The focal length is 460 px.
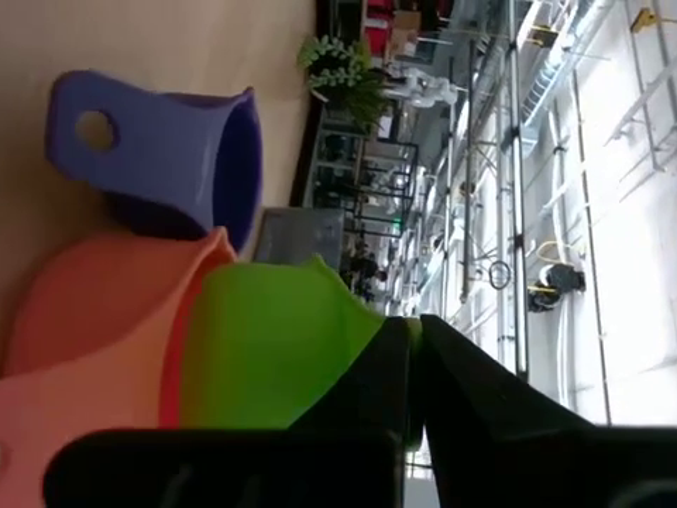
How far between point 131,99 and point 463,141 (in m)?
5.126

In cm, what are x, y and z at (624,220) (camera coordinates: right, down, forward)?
(227.3, -26.4, 349.2)

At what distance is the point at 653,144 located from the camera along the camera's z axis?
3.283 meters

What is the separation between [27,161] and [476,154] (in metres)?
5.082

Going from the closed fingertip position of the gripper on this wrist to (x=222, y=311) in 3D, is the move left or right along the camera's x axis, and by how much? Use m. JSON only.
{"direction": "left", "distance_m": 0.054}

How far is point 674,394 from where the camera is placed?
2814 millimetres

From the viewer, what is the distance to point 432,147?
480.4 centimetres

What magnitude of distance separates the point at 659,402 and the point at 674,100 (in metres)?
2.133

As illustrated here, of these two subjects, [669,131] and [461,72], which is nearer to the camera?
[669,131]

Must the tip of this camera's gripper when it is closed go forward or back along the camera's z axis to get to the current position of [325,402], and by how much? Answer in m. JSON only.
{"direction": "back", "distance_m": 0.043}

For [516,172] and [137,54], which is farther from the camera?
[516,172]

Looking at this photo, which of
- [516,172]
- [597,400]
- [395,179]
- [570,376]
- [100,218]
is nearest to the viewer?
[100,218]

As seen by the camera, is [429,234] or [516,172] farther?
[429,234]

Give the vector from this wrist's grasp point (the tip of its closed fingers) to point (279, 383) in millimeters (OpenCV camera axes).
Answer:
(-34, 20, 31)

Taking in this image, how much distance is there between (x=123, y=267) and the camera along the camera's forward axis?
15.2 cm

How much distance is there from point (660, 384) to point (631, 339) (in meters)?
0.406

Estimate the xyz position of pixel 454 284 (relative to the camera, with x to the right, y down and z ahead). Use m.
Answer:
(1.260, 0.328, 4.866)

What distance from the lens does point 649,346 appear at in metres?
3.074

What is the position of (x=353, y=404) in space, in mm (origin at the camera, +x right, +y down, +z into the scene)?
(2, 21, 64)

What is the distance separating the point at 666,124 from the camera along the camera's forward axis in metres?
3.195

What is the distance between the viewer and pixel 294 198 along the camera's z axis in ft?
2.087

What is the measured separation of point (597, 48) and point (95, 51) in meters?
4.926

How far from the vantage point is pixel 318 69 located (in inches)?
23.61

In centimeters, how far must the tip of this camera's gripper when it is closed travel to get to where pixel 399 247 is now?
501.2

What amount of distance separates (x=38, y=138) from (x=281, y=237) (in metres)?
0.322

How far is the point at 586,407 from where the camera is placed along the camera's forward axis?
3.639 m

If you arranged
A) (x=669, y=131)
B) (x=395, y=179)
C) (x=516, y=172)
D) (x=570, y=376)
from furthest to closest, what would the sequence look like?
1. (x=395, y=179)
2. (x=516, y=172)
3. (x=570, y=376)
4. (x=669, y=131)
